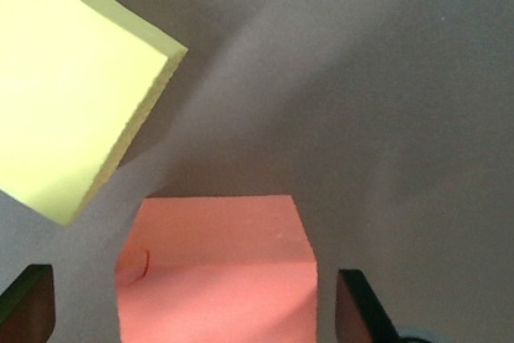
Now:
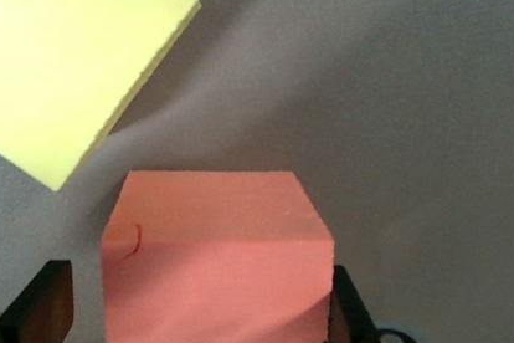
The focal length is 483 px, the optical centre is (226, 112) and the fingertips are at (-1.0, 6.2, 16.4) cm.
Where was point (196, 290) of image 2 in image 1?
[197, 307]
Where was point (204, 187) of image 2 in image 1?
[204, 210]
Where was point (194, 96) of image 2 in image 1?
[190, 128]
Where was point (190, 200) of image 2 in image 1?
[190, 224]
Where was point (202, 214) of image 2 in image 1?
[203, 239]
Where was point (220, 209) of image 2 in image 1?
[219, 234]
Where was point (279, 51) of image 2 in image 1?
[263, 82]
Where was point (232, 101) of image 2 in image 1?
[225, 130]
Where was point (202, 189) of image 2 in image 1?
[206, 215]
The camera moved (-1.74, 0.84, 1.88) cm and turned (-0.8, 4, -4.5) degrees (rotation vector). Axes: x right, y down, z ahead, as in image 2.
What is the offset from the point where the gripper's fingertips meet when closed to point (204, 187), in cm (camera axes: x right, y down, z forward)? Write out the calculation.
Same point in image 1: (204, 210)
Lens distortion: small
Corrected for the turn = (204, 210) rotated by (0.8, -4, 4.5) degrees = (163, 200)
Disparity in x = 163 - 204 = -41 px
Pixels from centre = 163 - 226 = -63 px
Depth = (focal length · move right - pixels from centre · move ahead) / disparity = (483 · (-1.74) - (-63) · 1.88) / (-41) = (-840.42 - (-118.44)) / (-41) = -721.98 / (-41) = 17.6 cm
Right of the camera = (x - centre x) · depth / focal length = (204 - 226) · 17.6 / 483 = -0.8 cm
Down from the camera = (y - centre y) · depth / focal length = (187 - 112) · 17.6 / 483 = 2.7 cm
From the fingertips = (right, down, depth) - fingertips = (-0.8, 2.7, 17.6) - (-1.0, 6.2, 16.4) = (0.2, -3.5, 1.2) cm
Would the fingertips close on that exact spot? no
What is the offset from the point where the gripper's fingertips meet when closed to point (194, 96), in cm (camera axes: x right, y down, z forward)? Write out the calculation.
Same point in image 1: (190, 128)
Lens distortion: small
Corrected for the turn = (190, 128) rotated by (0.8, -4, 4.5) degrees = (155, 117)
Disparity in x = 155 - 194 = -39 px
Pixels from centre = 155 - 226 = -71 px
Depth = (focal length · move right - pixels from centre · move ahead) / disparity = (483 · (-1.74) - (-71) · 1.88) / (-39) = (-840.42 - (-133.48)) / (-39) = -706.94 / (-39) = 18.1 cm
Right of the camera = (x - centre x) · depth / focal length = (194 - 226) · 18.1 / 483 = -1.2 cm
Down from the camera = (y - centre y) · depth / focal length = (96 - 112) · 18.1 / 483 = -0.6 cm
From the fingertips = (right, down, depth) - fingertips = (-1.2, -0.6, 18.1) - (-1.0, 6.2, 16.4) = (-0.2, -6.8, 1.7) cm
Would the fingertips close on that exact spot? no
